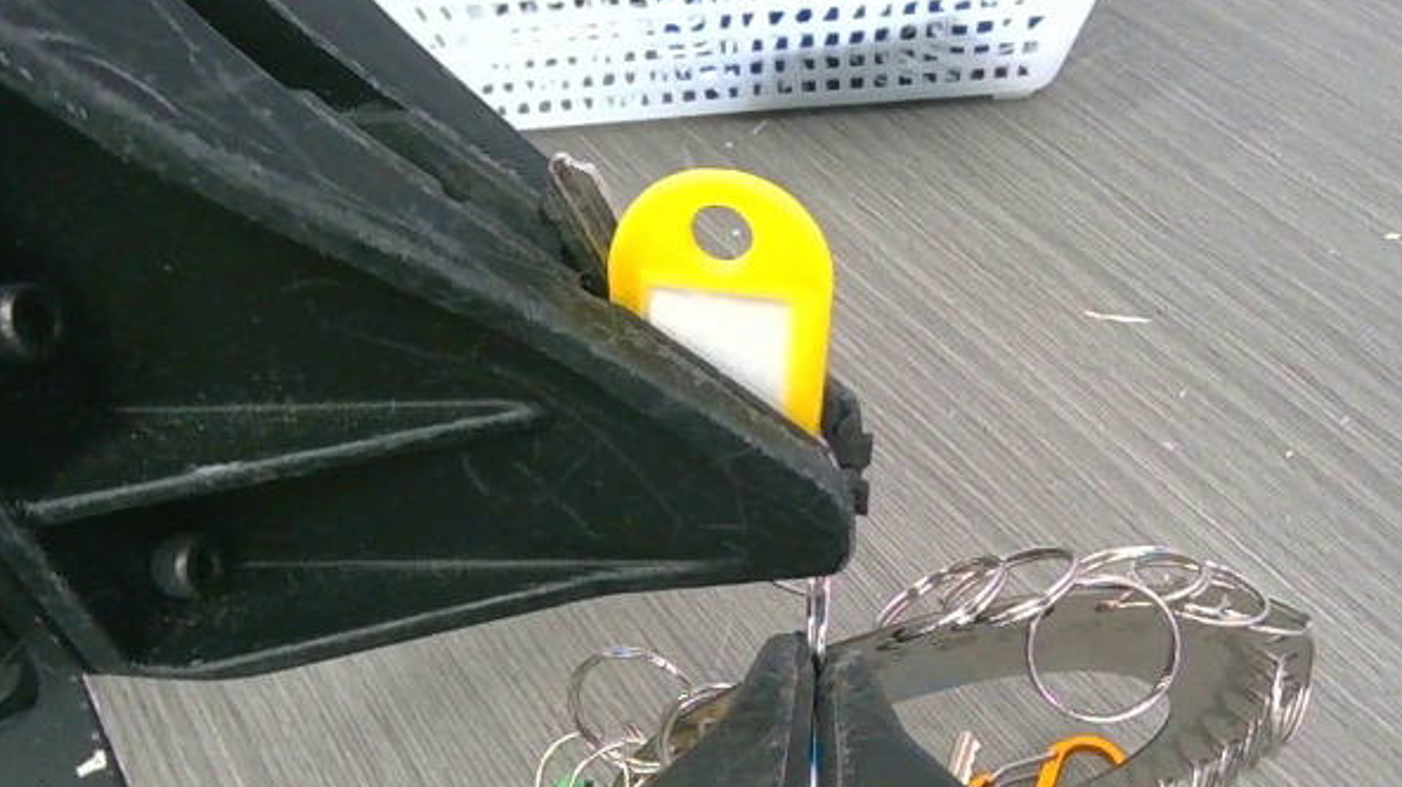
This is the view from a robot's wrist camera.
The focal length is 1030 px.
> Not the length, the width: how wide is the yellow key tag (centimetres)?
2.3 cm
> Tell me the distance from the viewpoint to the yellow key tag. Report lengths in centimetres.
10.1 cm
